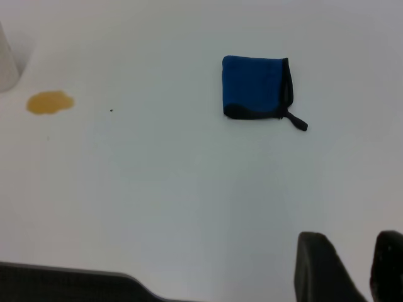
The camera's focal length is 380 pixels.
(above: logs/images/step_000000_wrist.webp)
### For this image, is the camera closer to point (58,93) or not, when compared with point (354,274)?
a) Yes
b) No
b

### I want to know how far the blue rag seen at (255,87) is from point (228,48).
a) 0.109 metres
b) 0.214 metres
a

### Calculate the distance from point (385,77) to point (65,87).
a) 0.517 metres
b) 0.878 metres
a

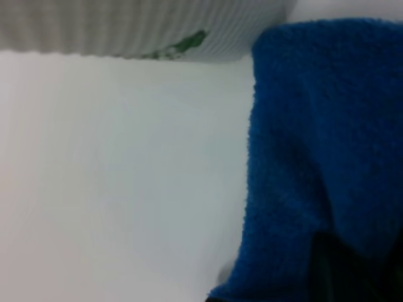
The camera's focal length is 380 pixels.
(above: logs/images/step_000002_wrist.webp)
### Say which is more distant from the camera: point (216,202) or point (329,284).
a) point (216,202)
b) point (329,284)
a

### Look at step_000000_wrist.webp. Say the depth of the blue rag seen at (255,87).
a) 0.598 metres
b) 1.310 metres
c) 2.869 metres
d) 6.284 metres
a

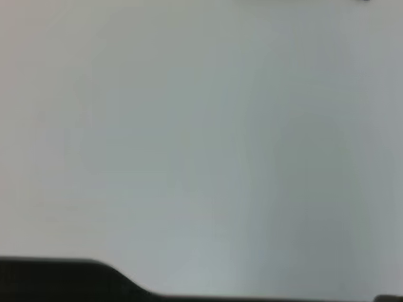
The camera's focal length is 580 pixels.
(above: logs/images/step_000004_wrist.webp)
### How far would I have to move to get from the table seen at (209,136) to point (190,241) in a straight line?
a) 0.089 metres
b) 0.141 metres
a

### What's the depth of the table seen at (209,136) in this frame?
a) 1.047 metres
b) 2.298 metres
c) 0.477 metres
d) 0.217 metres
c

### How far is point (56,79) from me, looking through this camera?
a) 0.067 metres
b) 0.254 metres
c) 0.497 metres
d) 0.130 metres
c

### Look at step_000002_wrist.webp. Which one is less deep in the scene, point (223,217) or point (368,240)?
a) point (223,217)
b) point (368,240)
b

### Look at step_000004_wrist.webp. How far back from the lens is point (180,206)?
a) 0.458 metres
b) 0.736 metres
a

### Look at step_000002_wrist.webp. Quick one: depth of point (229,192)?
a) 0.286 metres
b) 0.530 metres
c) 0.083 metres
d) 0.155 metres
d

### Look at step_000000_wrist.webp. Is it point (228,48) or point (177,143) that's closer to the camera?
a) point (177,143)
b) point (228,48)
a

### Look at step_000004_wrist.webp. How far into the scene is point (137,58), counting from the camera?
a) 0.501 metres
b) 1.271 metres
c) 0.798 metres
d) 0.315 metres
a

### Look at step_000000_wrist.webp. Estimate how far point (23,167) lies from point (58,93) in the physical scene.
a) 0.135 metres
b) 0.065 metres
a

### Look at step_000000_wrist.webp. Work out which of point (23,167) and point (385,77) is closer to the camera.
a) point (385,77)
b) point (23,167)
b

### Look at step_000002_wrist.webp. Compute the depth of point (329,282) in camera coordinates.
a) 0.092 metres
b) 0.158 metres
a

